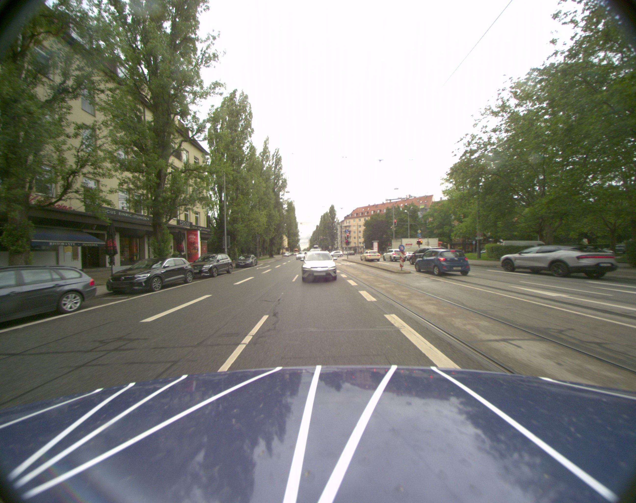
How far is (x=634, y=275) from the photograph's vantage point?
1170 centimetres

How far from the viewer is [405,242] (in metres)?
40.6

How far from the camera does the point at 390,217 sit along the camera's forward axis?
69360 millimetres

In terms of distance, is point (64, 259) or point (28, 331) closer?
point (28, 331)

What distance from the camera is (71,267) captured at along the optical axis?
55.9 ft

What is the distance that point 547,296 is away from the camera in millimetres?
7047

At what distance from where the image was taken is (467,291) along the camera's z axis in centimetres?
795

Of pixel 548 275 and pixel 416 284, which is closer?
pixel 416 284

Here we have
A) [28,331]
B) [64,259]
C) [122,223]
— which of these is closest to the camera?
[28,331]

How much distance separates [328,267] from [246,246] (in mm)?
46286

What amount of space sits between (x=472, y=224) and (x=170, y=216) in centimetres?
4023

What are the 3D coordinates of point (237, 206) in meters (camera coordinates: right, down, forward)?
(-11.94, -6.96, 32.57)

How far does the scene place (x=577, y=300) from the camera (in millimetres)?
6494

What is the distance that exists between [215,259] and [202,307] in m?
11.6

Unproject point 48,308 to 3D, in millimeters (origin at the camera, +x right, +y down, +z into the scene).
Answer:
(-7240, 1461, 5966)

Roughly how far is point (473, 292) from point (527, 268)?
873 cm

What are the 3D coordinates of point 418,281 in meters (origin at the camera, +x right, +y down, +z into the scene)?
(4.78, 1.32, 10.74)

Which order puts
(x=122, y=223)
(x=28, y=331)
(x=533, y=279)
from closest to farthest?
1. (x=28, y=331)
2. (x=533, y=279)
3. (x=122, y=223)

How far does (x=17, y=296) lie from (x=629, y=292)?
59.6ft

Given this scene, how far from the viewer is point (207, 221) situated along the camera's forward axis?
119ft

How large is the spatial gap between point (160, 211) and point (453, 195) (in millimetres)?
65109

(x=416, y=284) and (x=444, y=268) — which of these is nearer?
(x=416, y=284)

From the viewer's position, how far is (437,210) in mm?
61485
